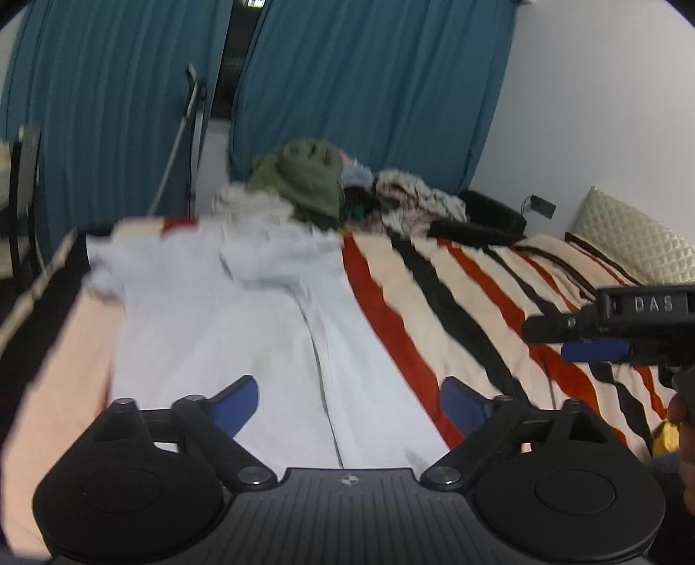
What's the camera's distance to the surface at [80, 366]? Round it.
=> Approximately 0.32 m.
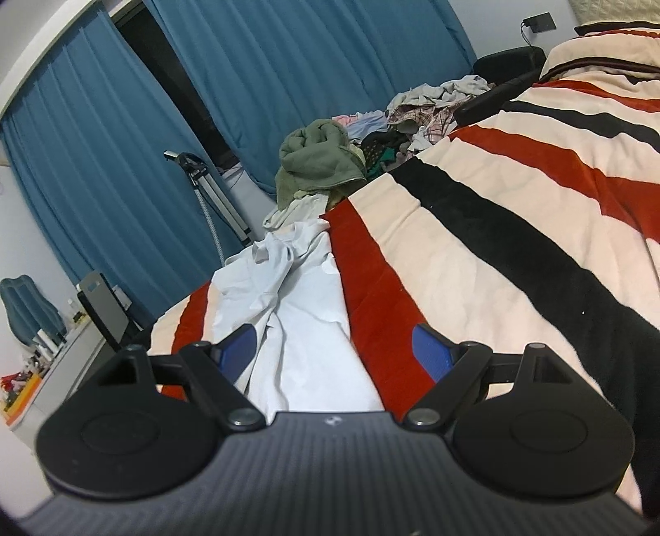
What's the camera's distance to the surface at [463, 332]? Round it.
=> Approximately 0.30 m.
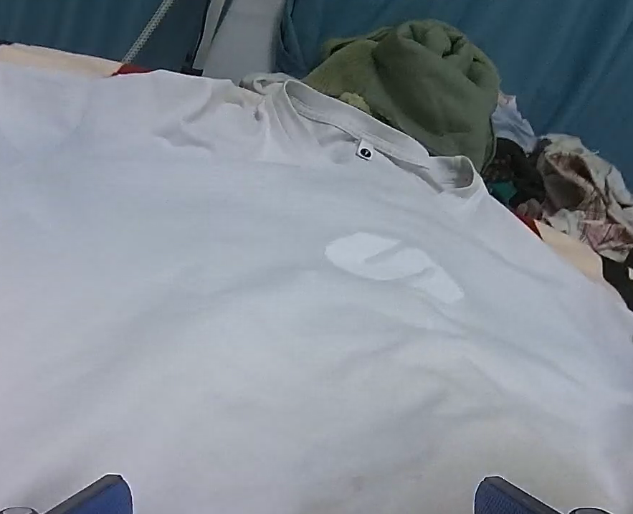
What's the camera's distance to the surface at [297, 208]? Round it.
=> Approximately 0.36 m.
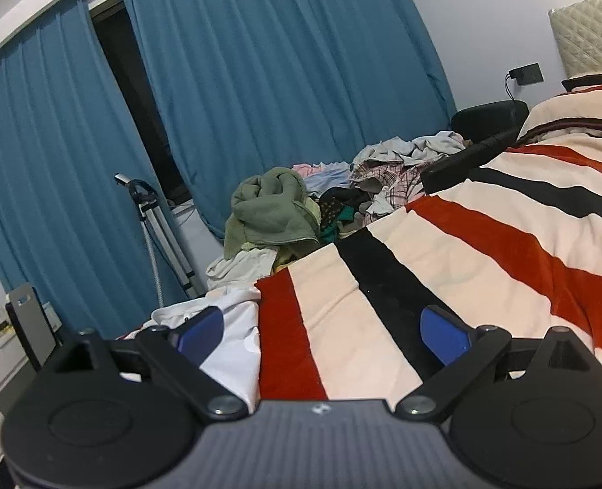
What's the camera's distance to the surface at [224, 130]? Round it.
=> Approximately 1.65 m.
